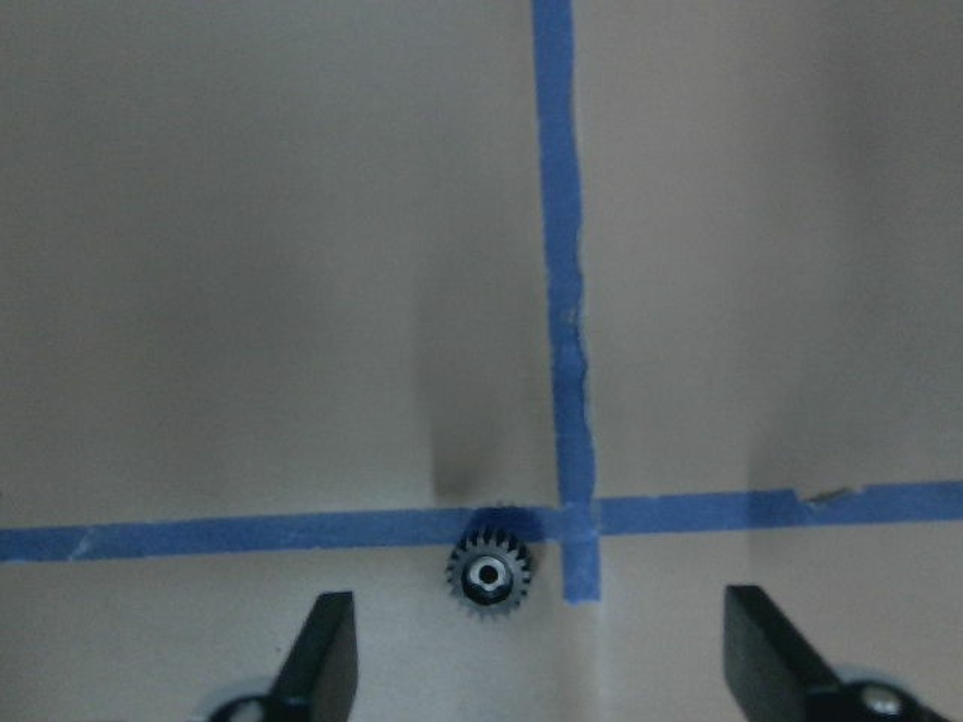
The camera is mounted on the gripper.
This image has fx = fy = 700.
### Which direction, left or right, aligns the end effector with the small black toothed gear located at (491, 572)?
left

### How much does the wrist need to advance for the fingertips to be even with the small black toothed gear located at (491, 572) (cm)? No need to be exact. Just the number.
2

